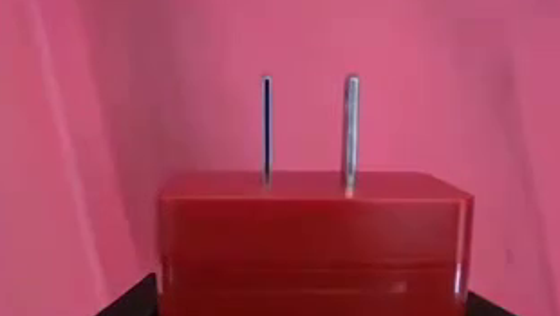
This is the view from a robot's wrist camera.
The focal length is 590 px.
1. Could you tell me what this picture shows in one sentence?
A glossy red block with two thin metal prongs sticking out of it is seen close up against a pink background, with small black parts at its lower sides.
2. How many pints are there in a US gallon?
8 pints
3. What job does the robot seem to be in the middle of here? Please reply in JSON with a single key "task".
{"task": "apparently handling a red plug-like block with two metal prongs, possibly to insert it somewhere"}
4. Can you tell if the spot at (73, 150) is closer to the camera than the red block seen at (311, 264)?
No
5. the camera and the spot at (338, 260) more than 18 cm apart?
No
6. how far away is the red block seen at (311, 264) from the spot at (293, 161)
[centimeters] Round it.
Approx. 10 cm
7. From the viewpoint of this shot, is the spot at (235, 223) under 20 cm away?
Yes
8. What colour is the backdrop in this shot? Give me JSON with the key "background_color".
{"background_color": "pink"}
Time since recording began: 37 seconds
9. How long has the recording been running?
The recording has been running for 37 seconds.
